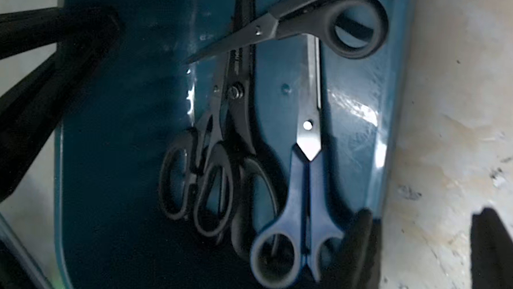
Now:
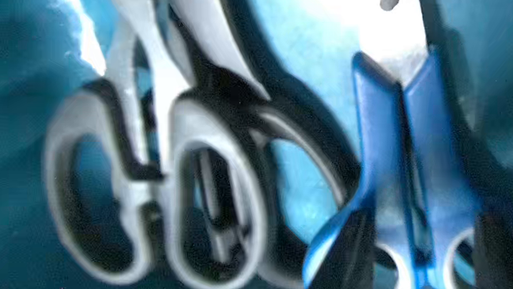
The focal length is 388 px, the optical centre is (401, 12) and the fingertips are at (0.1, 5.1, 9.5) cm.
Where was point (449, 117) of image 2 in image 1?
[326, 180]
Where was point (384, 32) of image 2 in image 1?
[305, 137]
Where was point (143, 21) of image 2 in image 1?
[215, 110]
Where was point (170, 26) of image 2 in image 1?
[225, 115]
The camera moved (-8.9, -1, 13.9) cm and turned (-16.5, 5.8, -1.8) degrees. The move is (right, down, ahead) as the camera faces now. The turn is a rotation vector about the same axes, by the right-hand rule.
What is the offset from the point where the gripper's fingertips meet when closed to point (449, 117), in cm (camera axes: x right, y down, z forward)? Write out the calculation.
Same point in image 1: (326, 180)
Lens distortion: small
With the camera's turn undone = (326, 180) rotated by (16.5, -5.8, 1.8) degrees = (288, 59)
Parallax in x = 288 - 449 = -161 px
Pixels from centre = 288 - 401 = -113 px
Depth = (focal length * move right - pixels from centre * move ahead) / parallax = (388 * (-8.9) - (-113) * 13.9) / (-161) = (-3453.2 - (-1570.7)) / (-161) = -1882.5 / (-161) = 11.7 cm
Right of the camera ~ 1.4 cm
Down from the camera ~ 2.9 cm
Offset = (right, down, depth) - fingertips = (1.4, 2.9, 11.7) - (0.1, 5.1, 9.5) = (1.3, -2.2, 2.2) cm
Between the fingers? no
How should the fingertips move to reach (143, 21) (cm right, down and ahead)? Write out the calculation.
Same point in image 1: (215, 110)
Lens distortion: small, but non-square pixels can throw off triangulation
Estimated depth ~ 11.5 cm
Right of the camera = (x - centre x) * depth / focal length = (143 - 401) * 11.5 / 388 = -7.6 cm
Down from the camera = (y - centre y) * depth / focal length = (21 - 12) * 11.5 / 388 = 0.3 cm
Offset = (right, down, depth) - fingertips = (-7.6, 0.3, 11.5) - (0.1, 5.1, 9.5) = (-7.7, -4.8, 2.0) cm
Between the fingers? no
